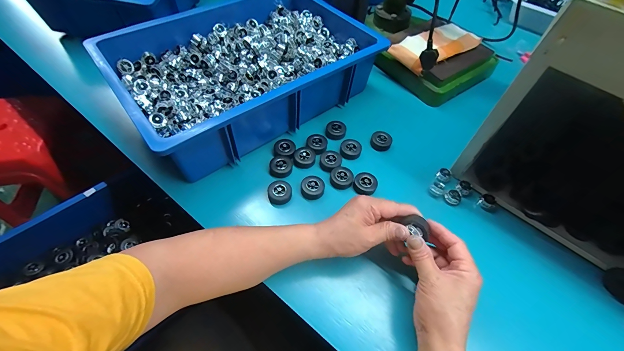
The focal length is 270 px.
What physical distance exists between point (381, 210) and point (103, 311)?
0.954 feet

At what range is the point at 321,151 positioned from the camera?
0.481m

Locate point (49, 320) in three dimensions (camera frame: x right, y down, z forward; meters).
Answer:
(-0.192, 0.106, 0.200)

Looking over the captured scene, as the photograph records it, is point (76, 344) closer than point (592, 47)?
Yes

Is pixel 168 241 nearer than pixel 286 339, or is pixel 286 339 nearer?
pixel 168 241

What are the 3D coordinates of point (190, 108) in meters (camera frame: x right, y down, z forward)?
(-0.207, -0.114, 0.467)

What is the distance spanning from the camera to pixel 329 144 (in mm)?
494

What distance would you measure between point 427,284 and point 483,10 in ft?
3.170

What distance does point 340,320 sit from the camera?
0.337m

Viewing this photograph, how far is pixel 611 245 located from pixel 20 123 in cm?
160.9

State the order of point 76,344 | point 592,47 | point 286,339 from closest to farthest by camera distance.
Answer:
1. point 76,344
2. point 592,47
3. point 286,339

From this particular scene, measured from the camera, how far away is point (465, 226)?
453mm

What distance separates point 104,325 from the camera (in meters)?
0.230

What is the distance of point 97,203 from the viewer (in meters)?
0.636

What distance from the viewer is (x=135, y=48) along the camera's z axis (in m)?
0.546

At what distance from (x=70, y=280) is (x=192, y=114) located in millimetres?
297

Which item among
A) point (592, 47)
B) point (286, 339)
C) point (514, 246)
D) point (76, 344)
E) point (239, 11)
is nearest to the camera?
point (76, 344)

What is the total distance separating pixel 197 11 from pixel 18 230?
592mm

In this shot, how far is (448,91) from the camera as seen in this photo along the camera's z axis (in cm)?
57.4

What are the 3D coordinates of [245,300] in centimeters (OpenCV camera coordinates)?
(-12.8, 24.2, 53.1)

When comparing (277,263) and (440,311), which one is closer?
(440,311)

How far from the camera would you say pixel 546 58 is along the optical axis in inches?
11.82

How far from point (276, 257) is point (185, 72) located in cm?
43.7
